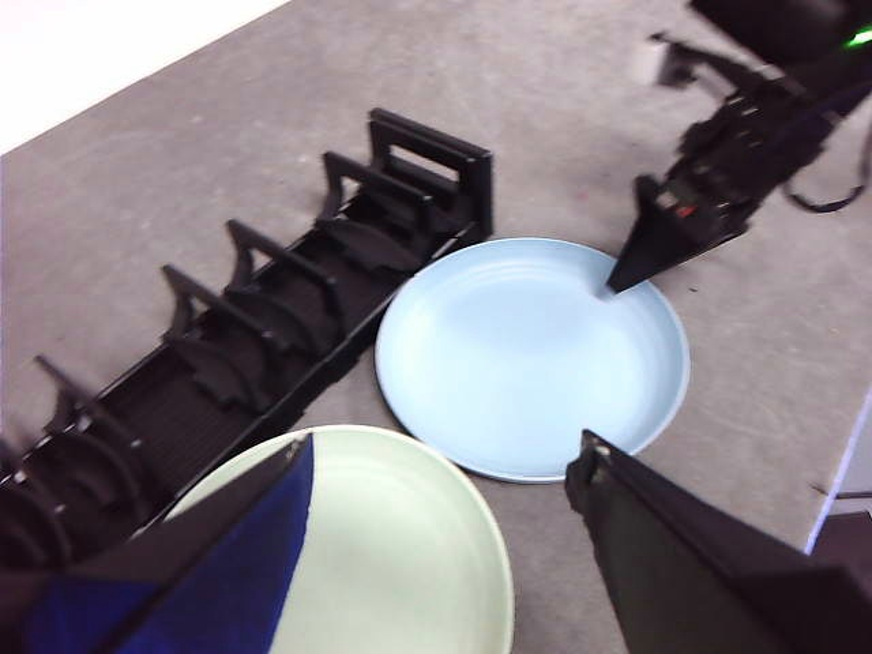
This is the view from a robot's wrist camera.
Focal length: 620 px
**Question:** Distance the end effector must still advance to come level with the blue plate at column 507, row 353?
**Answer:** Approximately 28 cm

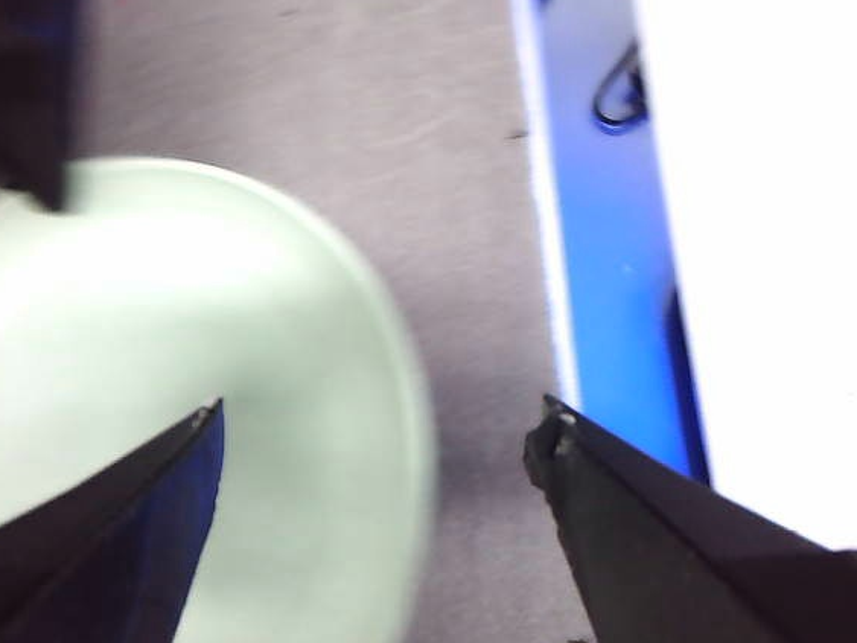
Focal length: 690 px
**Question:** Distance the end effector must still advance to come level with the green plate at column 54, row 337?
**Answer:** Approximately 10 cm

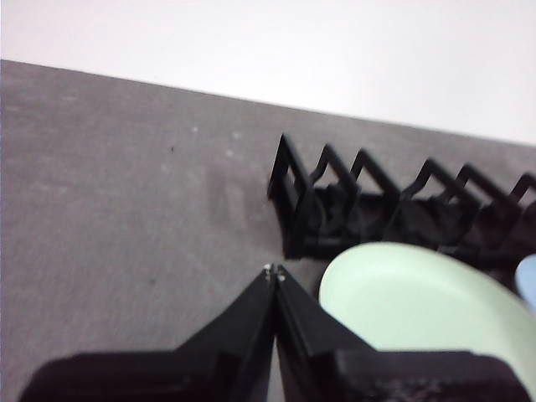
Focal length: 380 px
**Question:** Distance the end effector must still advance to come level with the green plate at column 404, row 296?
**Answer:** Approximately 18 cm

